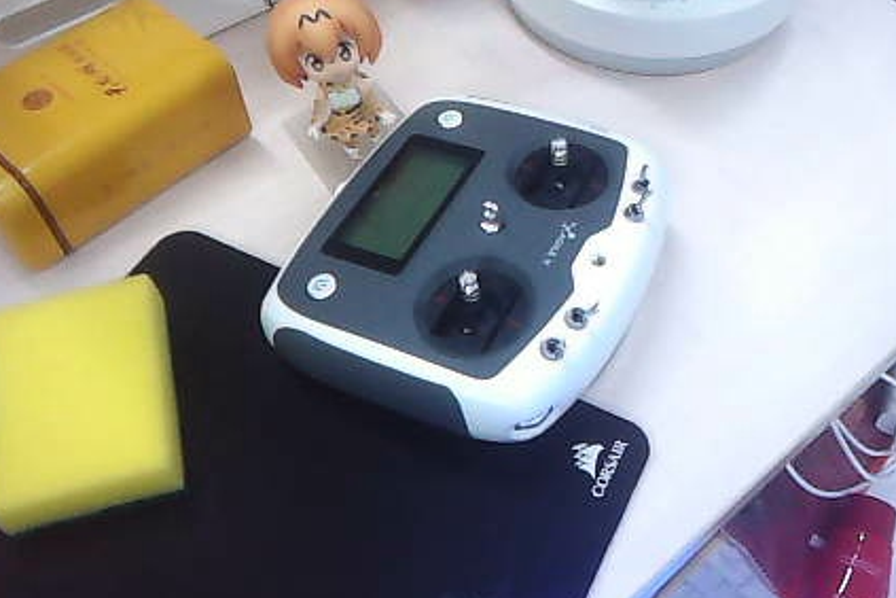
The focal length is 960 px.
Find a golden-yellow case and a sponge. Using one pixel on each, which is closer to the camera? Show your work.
Golden-yellow case: pixel (81, 121), depth: about 46.8 cm
Sponge: pixel (77, 401), depth: about 40.6 cm
Compare the depths: 40.6 < 46.8
Closer to the camera: sponge
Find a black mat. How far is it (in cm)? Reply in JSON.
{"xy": [295, 575], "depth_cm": 39.7}
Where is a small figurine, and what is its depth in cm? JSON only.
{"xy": [335, 64], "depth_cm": 48.3}
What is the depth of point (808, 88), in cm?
58.8
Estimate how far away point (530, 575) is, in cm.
40.1
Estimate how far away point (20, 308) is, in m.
0.432
